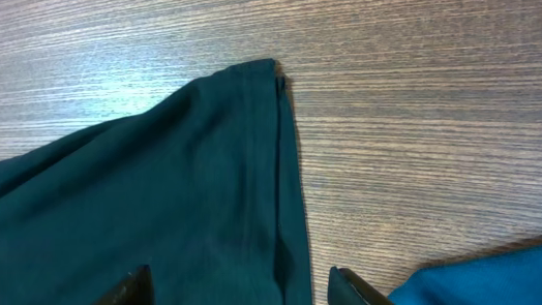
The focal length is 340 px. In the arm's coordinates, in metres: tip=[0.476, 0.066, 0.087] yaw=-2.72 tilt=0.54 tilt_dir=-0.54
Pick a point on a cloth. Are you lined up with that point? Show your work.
Cloth: at (162, 190)
Where the gripper would land: (305, 223)
Offset right in the image ≈ -0.093 m
Offset up in the image ≈ 0.014 m
Image right, in the arm's axes = (cos(yaw), sin(yaw)) = (cos(-2.72), sin(-2.72)) = (-0.912, -0.409)
Image up, in the arm's axes = (-sin(yaw), cos(yaw)) = (0.409, -0.912)
Move = offset right × image right + offset up × image up = -0.093 × (-0.912, -0.409) + 0.014 × (0.409, -0.912) = (0.091, 0.025) m
Goal = tip + move = (0.476, 0.066) + (0.091, 0.025) = (0.567, 0.091) m
Length of the move = √(0.091² + 0.025²) = 0.094 m
Lined up (within 0.02 m)? 0.094 ≥ 0.02, so no
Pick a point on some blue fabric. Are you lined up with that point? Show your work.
Blue fabric: at (501, 300)
Where the gripper would land: (305, 223)
Offset right in the image ≈ 0.089 m
Offset up in the image ≈ -0.028 m
Image right, in the arm's axes = (cos(yaw), sin(yaw)) = (cos(-2.72), sin(-2.72)) = (-0.912, -0.409)
Image up, in the arm's axes = (-sin(yaw), cos(yaw)) = (0.409, -0.912)
Move = offset right × image right + offset up × image up = 0.089 × (-0.912, -0.409) + (-0.028) × (0.409, -0.912) = (-0.093, -0.011) m
Goal = tip + move = (0.476, 0.066) + (-0.093, -0.011) = (0.383, 0.055) m
Length of the move = √((-0.093)² + (-0.011)²) = 0.094 m
Lined up (within 0.02 m)? 0.094 ≥ 0.02, so no
